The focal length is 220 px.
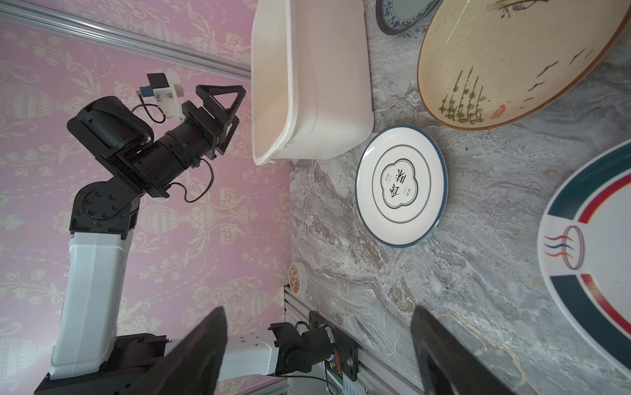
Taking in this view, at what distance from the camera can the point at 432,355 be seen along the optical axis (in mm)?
82

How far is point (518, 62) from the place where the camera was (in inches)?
9.00

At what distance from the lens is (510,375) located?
236mm

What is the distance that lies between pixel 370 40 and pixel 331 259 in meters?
0.452

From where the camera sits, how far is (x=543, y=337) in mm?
215

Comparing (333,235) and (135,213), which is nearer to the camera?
(135,213)

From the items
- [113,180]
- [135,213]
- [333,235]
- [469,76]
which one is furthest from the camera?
[333,235]

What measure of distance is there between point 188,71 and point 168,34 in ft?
0.327

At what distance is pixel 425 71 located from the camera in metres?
0.297

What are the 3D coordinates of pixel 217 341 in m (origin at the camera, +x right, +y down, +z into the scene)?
(-0.040, 0.056, 0.089)

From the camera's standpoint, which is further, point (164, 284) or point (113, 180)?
point (164, 284)

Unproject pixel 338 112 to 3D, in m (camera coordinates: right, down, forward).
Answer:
(0.038, -0.128, 0.371)

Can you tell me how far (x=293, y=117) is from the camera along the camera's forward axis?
319 millimetres

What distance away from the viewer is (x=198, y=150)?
0.364m

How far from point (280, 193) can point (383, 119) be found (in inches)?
20.59

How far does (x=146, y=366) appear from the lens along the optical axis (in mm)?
329

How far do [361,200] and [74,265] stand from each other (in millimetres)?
434

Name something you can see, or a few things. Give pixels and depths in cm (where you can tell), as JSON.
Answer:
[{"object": "navy-and-red-rimmed plate", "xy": [597, 256]}, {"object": "green-rimmed white plate", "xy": [401, 184], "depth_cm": 35.6}, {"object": "tape roll", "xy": [296, 278], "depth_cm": 67.2}, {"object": "cream plate", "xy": [512, 62], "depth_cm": 23.3}]
